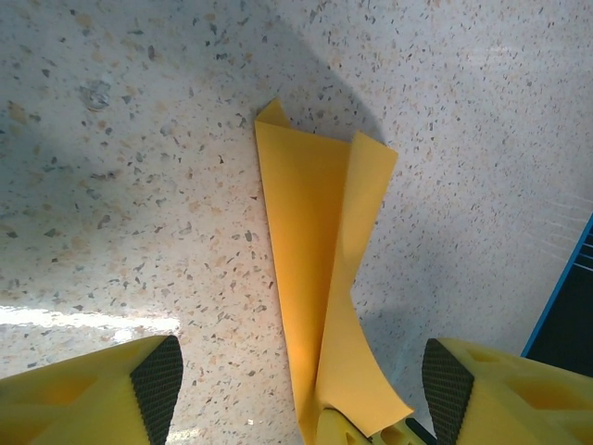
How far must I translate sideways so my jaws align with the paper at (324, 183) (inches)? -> right: 0.4
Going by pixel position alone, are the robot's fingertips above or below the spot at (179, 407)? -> above
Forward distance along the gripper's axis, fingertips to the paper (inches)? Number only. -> 3.2
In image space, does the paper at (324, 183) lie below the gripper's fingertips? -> no
